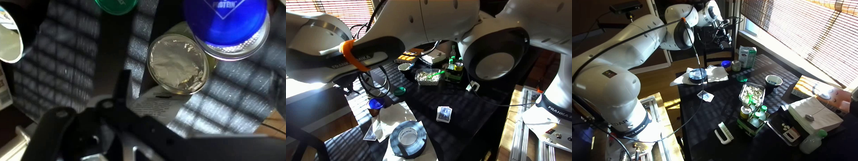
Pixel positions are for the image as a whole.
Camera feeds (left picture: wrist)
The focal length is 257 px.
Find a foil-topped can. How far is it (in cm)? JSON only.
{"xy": [178, 64], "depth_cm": 32.9}
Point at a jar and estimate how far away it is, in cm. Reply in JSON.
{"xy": [243, 50], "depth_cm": 27.6}
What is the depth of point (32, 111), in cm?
64.8
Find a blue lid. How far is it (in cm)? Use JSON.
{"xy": [226, 5], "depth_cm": 20.8}
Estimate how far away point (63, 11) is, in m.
0.473
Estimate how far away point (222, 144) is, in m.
0.091
